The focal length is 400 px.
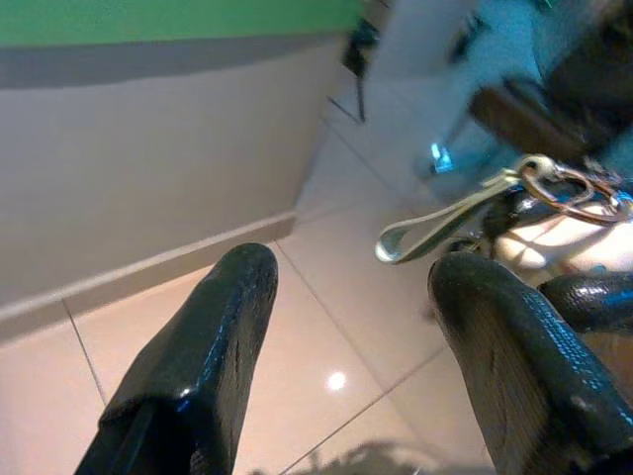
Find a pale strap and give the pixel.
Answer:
(435, 223)

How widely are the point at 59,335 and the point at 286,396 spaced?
0.488 meters

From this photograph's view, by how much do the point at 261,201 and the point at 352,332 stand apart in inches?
15.50

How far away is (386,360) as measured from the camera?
38.79 inches

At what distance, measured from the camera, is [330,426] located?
2.838 feet

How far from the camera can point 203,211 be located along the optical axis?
2.842ft

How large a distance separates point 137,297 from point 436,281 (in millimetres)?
936

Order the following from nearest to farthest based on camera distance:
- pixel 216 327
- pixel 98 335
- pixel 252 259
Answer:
pixel 216 327
pixel 252 259
pixel 98 335

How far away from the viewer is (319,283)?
3.497 ft

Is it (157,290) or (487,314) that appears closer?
(487,314)

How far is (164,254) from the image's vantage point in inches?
35.40

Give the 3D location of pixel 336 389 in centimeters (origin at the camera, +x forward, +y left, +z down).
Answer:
(91.3, -4.6, 34.0)

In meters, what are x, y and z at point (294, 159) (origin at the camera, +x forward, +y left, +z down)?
(0.922, 0.052, -0.184)

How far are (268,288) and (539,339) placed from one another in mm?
58

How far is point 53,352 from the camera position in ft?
2.647

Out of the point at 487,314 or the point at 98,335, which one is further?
the point at 98,335

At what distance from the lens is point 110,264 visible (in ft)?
2.692

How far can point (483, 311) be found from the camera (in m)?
0.078
